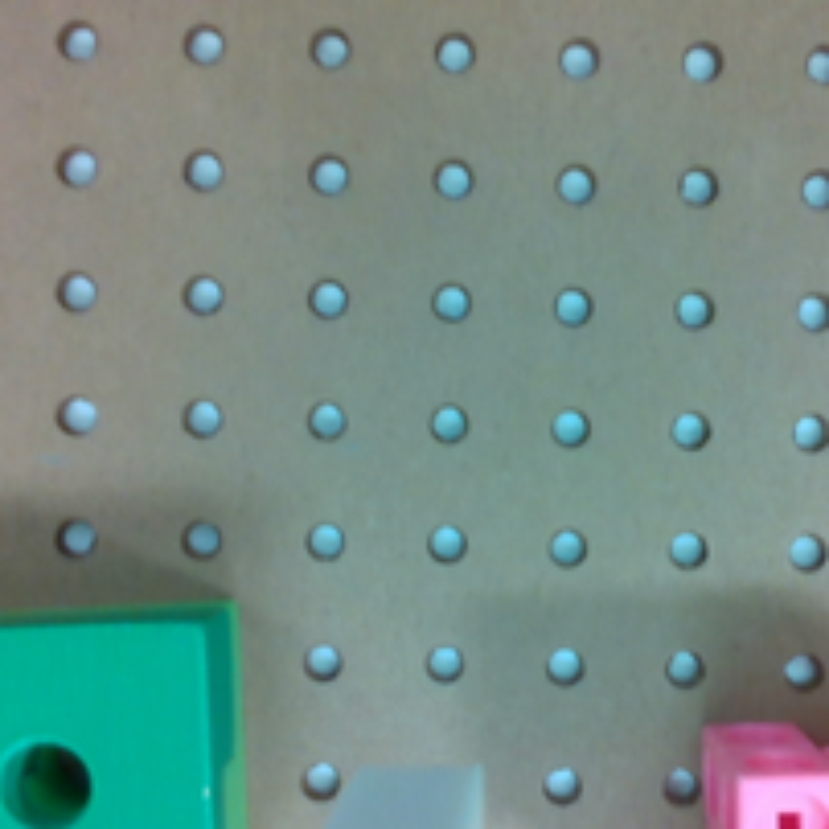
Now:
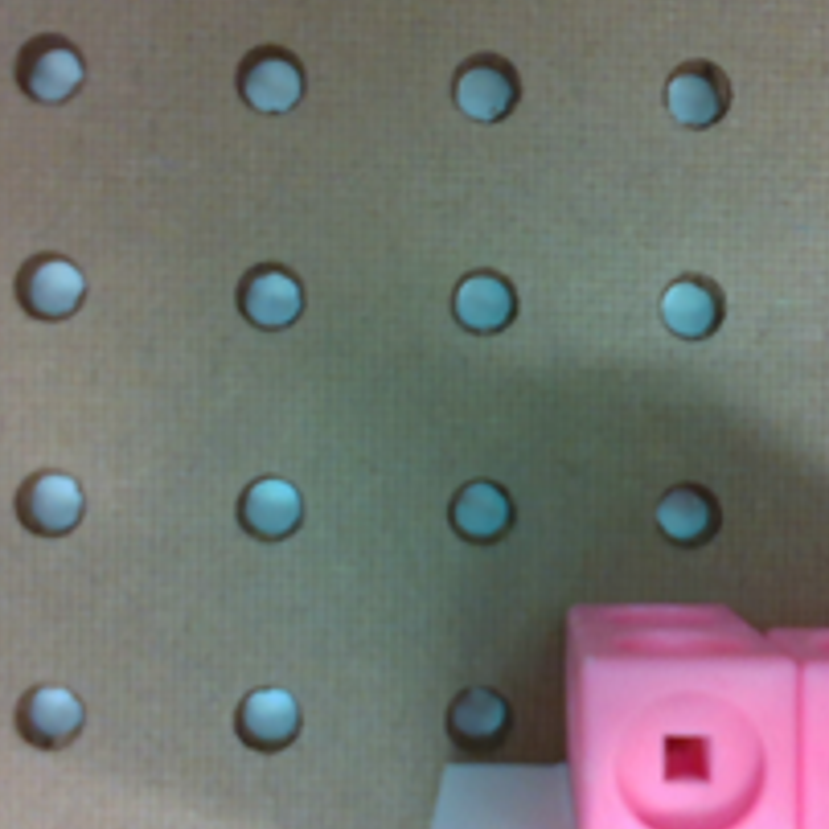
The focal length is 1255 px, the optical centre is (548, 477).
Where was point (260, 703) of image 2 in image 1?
[557, 777]
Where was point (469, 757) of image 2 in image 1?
[675, 809]
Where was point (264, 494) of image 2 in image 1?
[560, 656]
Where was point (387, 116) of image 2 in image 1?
[635, 447]
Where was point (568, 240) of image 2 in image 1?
[736, 515]
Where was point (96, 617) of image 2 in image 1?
[469, 728]
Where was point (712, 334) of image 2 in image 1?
[819, 568]
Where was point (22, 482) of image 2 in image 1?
[429, 652]
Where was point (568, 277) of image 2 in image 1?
[736, 536]
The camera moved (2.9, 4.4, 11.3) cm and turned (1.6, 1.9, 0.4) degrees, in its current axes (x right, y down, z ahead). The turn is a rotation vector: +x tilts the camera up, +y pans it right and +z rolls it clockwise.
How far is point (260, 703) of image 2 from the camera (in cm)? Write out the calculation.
Match in image 1: (557, 777)
Lens distortion: small
With the camera's turn undone = (557, 777) rotated by (-1.6, -1.9, -0.4) degrees = (518, 814)
Parallax in x = 518 - 260 = 258 px
Pixels from centre = 518 - 548 = -30 px
Depth = (focal length * move right - pixels from centre * move ahead) / parallax = (1255 * 2.9 - (-30) * 11.3) / 258 = (3639.5 - (-339)) / 258 = 3978.5 / 258 = 15.4 cm
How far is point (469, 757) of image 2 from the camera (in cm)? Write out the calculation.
Match in image 1: (675, 809)
Lens distortion: small
With the camera's turn undone = (675, 809) rotated by (-1.6, -1.9, -0.4) degrees = (636, 845)
Parallax in x = 636 - 469 = 167 px
Pixels from centre = 636 - 548 = 88 px
Depth = (focal length * move right - pixels from centre * move ahead) / parallax = (1255 * 2.9 - 88 * 11.3) / 167 = (3639.5 - 994.4) / 167 = 2645.1 / 167 = 15.8 cm
